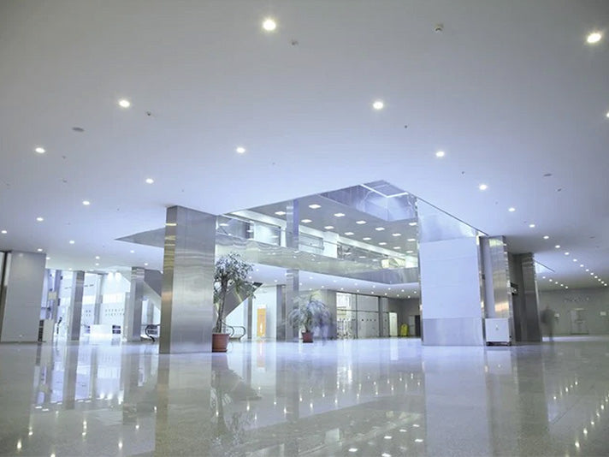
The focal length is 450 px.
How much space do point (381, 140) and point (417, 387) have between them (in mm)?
5841

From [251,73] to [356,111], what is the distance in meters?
2.20

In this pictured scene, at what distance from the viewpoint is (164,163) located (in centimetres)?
1096

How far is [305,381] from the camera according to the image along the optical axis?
19.1 ft

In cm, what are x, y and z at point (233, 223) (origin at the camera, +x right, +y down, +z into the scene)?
(-325, -22, 2043)

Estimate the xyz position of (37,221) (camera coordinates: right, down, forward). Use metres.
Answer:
(-10.25, -0.28, 17.27)

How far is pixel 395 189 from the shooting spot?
2089 centimetres

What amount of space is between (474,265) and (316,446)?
58.2ft

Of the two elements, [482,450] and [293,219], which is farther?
[293,219]

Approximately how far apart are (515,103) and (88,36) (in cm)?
704

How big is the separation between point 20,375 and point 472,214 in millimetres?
14123

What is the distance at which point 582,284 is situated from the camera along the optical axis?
40900 millimetres

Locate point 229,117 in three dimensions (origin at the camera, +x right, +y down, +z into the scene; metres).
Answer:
(-1.43, -2.12, 8.59)

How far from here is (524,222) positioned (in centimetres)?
1731

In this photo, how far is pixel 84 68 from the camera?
22.7 feet

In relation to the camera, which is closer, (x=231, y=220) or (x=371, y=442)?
(x=371, y=442)

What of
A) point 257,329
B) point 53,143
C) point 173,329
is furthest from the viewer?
point 257,329

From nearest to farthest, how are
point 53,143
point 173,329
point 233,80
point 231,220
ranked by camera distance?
point 233,80, point 53,143, point 173,329, point 231,220

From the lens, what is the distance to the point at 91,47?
21.0ft

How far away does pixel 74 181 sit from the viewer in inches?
491

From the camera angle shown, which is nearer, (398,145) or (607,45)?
(607,45)

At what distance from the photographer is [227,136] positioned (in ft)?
31.0

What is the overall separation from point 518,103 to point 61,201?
1346cm
